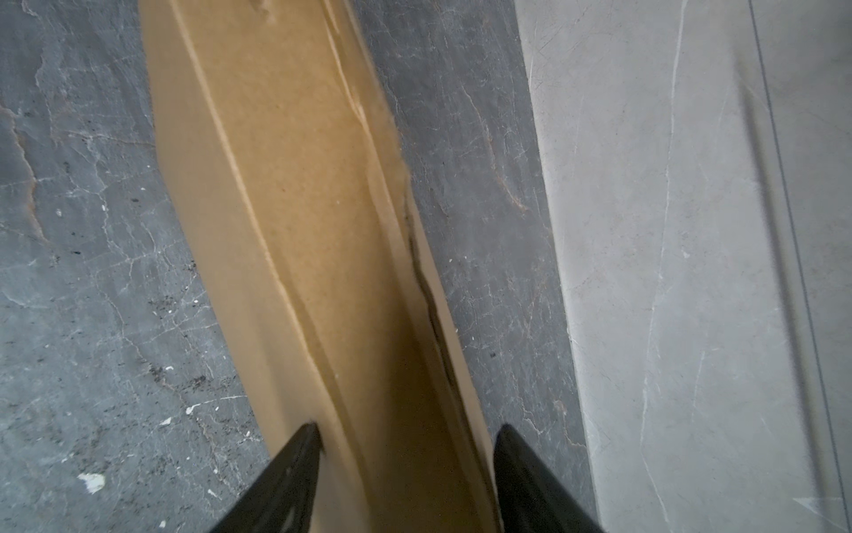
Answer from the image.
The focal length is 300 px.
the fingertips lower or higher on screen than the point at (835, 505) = higher
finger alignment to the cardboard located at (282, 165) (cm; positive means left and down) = (3, -7)
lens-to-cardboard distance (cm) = 8
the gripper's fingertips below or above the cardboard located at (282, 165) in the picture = below
